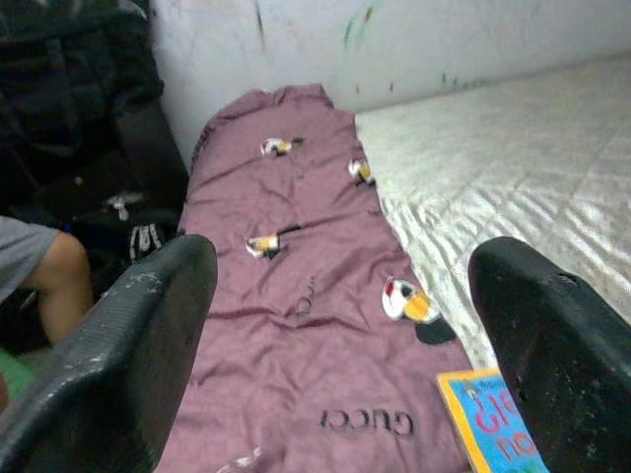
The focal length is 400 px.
(1) In terms of distance from the camera, by what margin does pixel x=246, y=27 exceed pixel x=184, y=364?
A) 11202 millimetres
B) 2511 millimetres
C) 1189 millimetres
D) 5304 millimetres
Solution: C
(2) depth from camera for the book at pixel x=482, y=418
A) 411 millimetres
B) 1887 millimetres
C) 881 millimetres
D) 192 millimetres
Solution: A
(3) the depth at the blanket at pixel x=297, y=267?
A) 992 millimetres
B) 682 millimetres
Solution: B
(4) How much farther away does pixel x=287, y=150 sit than pixel x=517, y=233?
A) 102 millimetres
B) 218 millimetres
C) 466 millimetres
D) 48 millimetres
Solution: C
(5) Find the real distance, not the image one, between the blanket at pixel x=297, y=267 and the book at pixel x=482, y=418.
A) 939 millimetres
B) 363 millimetres
C) 584 millimetres
Solution: B
(6) Compute the depth of pixel x=426, y=419 in camera coordinates.
A) 1434 millimetres
B) 759 millimetres
C) 402 millimetres
Solution: C
